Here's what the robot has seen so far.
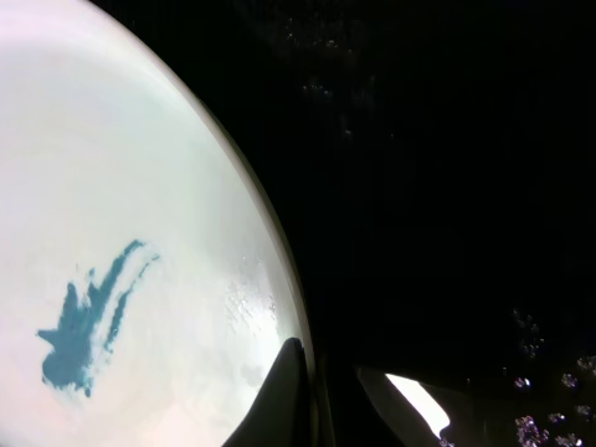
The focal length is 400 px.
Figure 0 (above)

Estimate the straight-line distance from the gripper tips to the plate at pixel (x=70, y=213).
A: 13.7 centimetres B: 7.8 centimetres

B

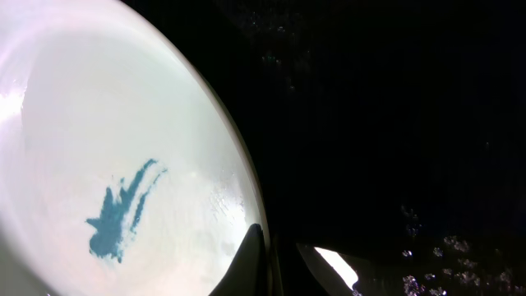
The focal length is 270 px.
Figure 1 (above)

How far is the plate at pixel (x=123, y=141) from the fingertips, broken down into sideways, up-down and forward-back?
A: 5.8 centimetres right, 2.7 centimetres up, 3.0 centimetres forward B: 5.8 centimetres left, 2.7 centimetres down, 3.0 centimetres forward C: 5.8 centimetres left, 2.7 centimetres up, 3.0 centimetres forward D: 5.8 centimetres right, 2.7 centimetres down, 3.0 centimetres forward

C

